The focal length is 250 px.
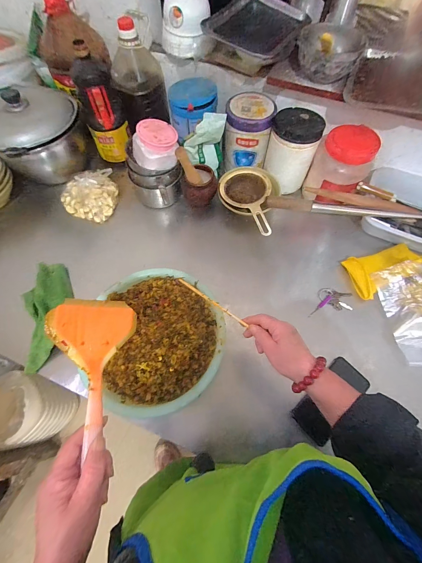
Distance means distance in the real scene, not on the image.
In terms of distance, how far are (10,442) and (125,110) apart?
1.180 m

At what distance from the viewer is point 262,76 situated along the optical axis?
66.6cm

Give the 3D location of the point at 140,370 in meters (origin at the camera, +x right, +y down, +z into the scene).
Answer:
(-0.122, 0.153, 0.434)

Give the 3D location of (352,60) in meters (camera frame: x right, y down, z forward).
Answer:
(0.306, -0.477, 0.542)

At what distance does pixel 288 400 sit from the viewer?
50.5 cm

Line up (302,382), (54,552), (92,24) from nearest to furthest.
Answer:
1. (54,552)
2. (302,382)
3. (92,24)

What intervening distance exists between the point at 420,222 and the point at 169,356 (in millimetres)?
772

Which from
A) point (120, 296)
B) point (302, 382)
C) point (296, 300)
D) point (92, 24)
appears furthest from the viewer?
point (92, 24)

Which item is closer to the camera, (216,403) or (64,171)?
(216,403)

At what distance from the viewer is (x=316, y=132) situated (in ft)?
2.000

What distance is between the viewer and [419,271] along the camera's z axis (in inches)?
22.73

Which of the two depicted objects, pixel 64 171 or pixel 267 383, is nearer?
pixel 267 383

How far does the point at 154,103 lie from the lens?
747mm

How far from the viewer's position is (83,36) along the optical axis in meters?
0.660

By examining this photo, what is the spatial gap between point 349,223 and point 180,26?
0.680 metres

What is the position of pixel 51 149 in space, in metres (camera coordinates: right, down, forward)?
(-0.449, -0.371, 0.705)

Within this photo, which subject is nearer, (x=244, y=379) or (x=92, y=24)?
(x=244, y=379)

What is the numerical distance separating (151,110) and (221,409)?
835mm

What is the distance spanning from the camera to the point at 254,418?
1.671 ft

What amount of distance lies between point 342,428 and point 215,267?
43.4 centimetres

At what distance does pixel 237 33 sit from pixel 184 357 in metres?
0.822

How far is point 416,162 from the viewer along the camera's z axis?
67.5cm

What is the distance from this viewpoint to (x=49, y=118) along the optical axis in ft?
2.055
